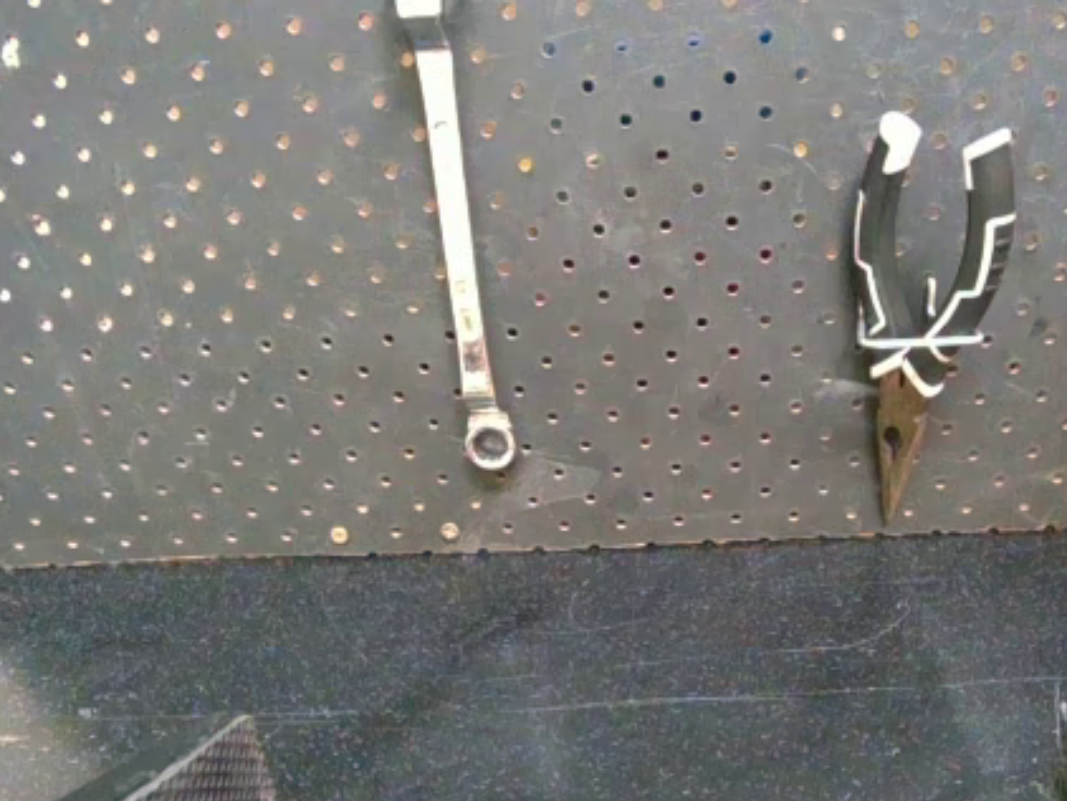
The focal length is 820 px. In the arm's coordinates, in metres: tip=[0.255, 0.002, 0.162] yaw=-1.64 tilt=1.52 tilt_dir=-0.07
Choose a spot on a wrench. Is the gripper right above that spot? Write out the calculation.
Wrench: pixel (456, 241)
Spot straight below the gripper: below the image
Offset right in the image ≈ -0.085 m
Offset up in the image ≈ 0.239 m
Image right, in the arm's axes = (cos(yaw), sin(yaw)) = (cos(-1.64), sin(-1.64)) = (-0.069, -0.998)
Image up, in the arm's axes = (-sin(yaw), cos(yaw)) = (0.998, -0.069)
Move = offset right · image right + offset up · image up = -0.085 · (-0.069, -0.998) + 0.239 · (0.998, -0.069) = (0.244, 0.068) m
Goal = tip + move = (0.255, 0.002) + (0.244, 0.068) = (0.499, 0.070) m
Length of the move = √(0.244² + 0.068²) = 0.253 m
Lined up (within 0.02 m)? 0.253 ≥ 0.02, so no
